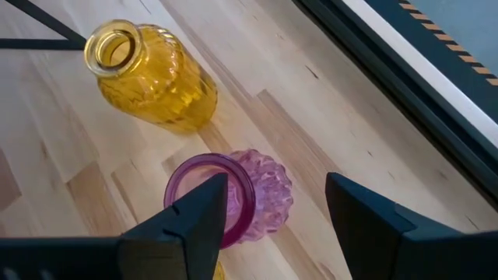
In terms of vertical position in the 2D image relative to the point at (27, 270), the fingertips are further up.
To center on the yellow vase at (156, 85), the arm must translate left.
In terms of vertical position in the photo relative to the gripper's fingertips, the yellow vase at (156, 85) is further up.
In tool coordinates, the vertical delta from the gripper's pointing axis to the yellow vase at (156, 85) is 3.4 centimeters up.
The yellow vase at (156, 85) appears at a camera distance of 14.9 centimeters.
